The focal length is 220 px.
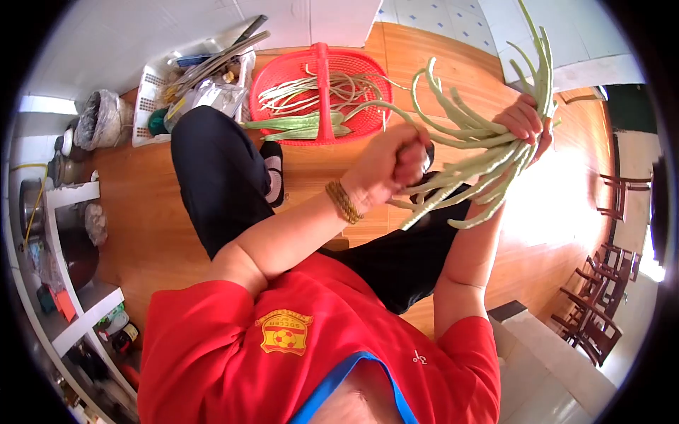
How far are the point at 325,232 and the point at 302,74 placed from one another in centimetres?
60.4

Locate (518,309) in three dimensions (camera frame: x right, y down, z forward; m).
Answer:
(1.111, 0.600, 0.863)

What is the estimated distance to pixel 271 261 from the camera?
0.274 meters

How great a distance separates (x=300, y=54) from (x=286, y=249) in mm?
606

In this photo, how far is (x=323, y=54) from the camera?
413mm

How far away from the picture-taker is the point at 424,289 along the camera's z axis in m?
0.375

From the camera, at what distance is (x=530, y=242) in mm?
926

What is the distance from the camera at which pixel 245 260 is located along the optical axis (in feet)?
0.835

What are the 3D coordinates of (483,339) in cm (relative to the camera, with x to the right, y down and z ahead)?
(18.2, 15.7, 18.6)

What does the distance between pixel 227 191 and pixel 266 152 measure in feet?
1.396

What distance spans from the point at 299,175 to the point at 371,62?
0.438m

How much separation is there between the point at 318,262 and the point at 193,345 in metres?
0.256

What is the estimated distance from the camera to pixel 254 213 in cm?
35.6

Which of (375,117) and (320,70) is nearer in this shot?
(320,70)

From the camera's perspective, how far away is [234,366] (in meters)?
0.115

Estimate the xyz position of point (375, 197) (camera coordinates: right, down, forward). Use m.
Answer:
(0.050, -0.017, 0.273)

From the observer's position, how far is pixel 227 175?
303 millimetres

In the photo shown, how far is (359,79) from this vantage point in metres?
0.632

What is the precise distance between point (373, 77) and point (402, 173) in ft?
1.716
